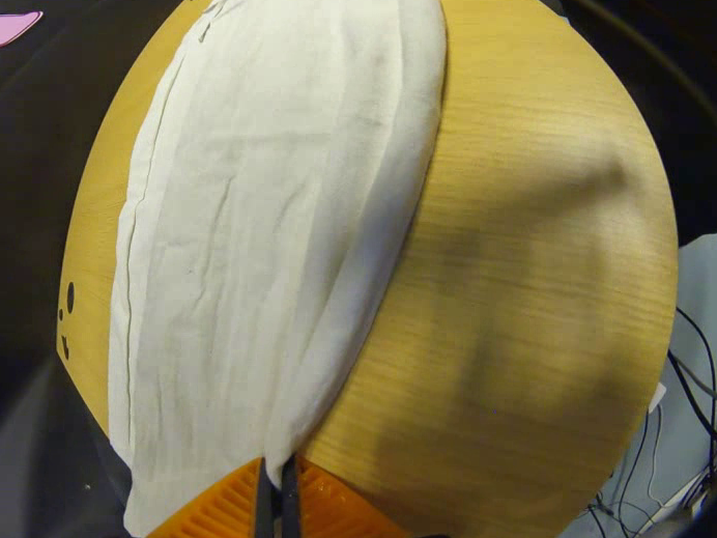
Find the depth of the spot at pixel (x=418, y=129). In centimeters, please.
The estimated depth of the spot at pixel (x=418, y=129) from the camera is 11.9 cm.
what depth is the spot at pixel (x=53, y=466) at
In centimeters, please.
The camera sees the spot at pixel (x=53, y=466) at a depth of 29.3 cm.
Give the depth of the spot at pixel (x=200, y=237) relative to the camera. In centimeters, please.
Relative to the camera, the spot at pixel (x=200, y=237) sits at a depth of 17.8 cm.
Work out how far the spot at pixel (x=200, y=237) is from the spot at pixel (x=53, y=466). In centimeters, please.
The estimated distance from the spot at pixel (x=53, y=466) to the spot at pixel (x=200, y=237) is 61.4 cm.
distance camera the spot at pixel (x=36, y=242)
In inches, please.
Looking through the camera, the spot at pixel (x=36, y=242) is about 16.2 in away.
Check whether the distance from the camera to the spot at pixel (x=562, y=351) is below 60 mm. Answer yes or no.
no
